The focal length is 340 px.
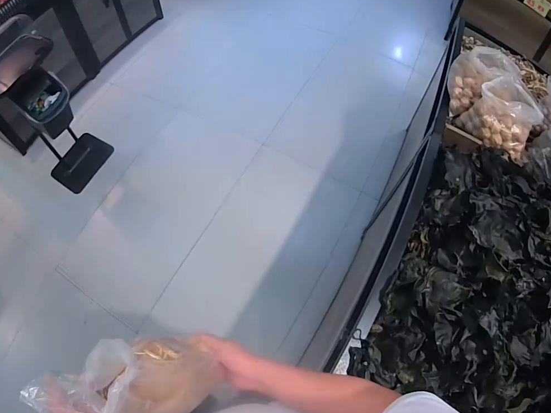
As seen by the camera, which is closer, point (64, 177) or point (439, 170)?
point (439, 170)

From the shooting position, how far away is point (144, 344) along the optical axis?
1.362 ft

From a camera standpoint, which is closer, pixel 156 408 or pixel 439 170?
pixel 156 408

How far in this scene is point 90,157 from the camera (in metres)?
1.868

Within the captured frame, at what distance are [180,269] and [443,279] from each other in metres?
1.394

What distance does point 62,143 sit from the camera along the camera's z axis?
5.716 feet

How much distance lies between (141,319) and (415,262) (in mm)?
1331

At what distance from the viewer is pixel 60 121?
4.531ft

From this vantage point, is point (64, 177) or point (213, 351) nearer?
point (213, 351)

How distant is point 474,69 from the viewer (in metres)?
0.850

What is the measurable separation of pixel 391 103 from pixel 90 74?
2.194 metres

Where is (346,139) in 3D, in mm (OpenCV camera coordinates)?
(449, -428, 2120)

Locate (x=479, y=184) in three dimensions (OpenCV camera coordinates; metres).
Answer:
(0.543, -0.066, 0.797)

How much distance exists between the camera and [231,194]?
1942mm

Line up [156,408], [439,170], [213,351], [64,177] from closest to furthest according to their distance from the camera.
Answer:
1. [156,408]
2. [213,351]
3. [439,170]
4. [64,177]

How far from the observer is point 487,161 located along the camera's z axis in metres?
0.800

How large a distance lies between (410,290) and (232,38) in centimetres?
233.6

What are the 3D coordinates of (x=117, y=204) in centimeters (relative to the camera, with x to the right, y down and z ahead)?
(-88.6, -1.8, 179.7)

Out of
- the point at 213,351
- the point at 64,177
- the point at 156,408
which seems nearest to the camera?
the point at 156,408

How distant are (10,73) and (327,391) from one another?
1.540m

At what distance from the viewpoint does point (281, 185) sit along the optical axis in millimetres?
2000

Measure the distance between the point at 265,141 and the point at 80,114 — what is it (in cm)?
126.9

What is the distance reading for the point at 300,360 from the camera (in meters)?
1.352
